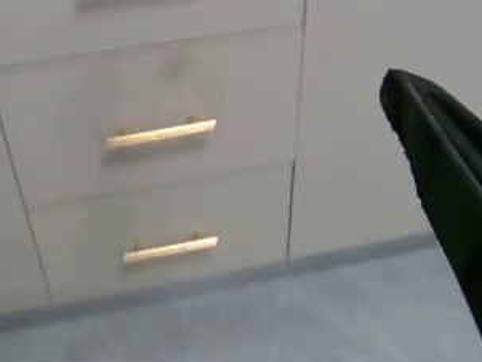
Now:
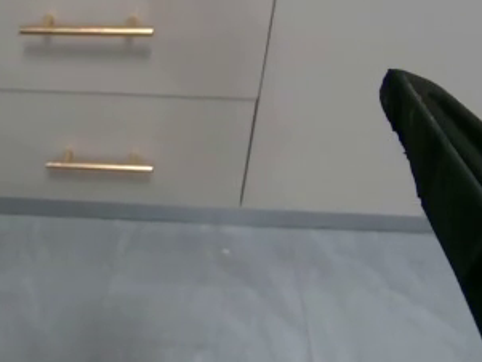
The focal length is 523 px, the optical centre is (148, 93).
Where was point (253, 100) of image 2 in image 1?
[291, 163]
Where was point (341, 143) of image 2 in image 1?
[361, 182]
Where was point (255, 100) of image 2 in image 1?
[292, 162]
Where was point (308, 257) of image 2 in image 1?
[359, 285]
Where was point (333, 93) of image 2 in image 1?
[350, 142]
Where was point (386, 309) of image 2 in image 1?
[438, 311]
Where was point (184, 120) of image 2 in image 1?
[236, 192]
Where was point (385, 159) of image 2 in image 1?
[395, 187]
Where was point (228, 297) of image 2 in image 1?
[309, 337]
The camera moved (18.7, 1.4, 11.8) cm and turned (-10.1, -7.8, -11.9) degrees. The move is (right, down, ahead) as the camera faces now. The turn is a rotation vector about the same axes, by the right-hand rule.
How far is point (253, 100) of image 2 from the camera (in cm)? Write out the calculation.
In image 1: (291, 163)
Lens distortion: small
Corrected for the turn = (291, 163) rotated by (10.1, 7.8, 11.9) degrees = (359, 108)
Disparity in x = 359 - 253 = 106 px
Pixels from centre = 359 - 148 = 211 px
Depth = (focal length * move right - pixels from centre * move ahead) / disparity = (523 * 18.7 - 211 * 11.8) / 106 = (9780.1 - 2489.8) / 106 = 7290.3 / 106 = 68.8 cm
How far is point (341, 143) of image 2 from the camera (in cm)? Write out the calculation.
In image 1: (361, 182)
Lens distortion: small
Corrected for the turn = (361, 182) rotated by (10.1, 7.8, 11.9) degrees = (428, 143)
Disparity in x = 428 - 341 = 87 px
Pixels from centre = 428 - 148 = 280 px
Depth = (focal length * move right - pixels from centre * move ahead) / disparity = (523 * 18.7 - 280 * 11.8) / 87 = (9780.1 - 3304) / 87 = 6476.1 / 87 = 74.4 cm
